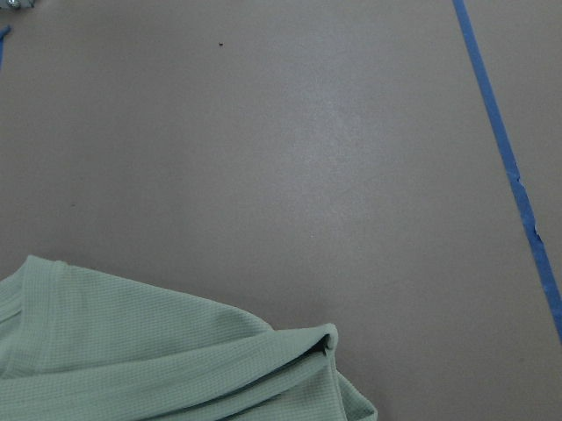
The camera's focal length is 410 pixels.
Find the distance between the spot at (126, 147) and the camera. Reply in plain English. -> Around 307 millimeters.
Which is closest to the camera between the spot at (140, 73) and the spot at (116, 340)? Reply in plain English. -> Closer: the spot at (116, 340)
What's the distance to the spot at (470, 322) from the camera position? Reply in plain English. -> 267 millimeters.
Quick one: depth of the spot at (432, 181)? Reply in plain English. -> Around 303 millimeters.
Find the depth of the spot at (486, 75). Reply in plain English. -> It's 340 millimeters away.
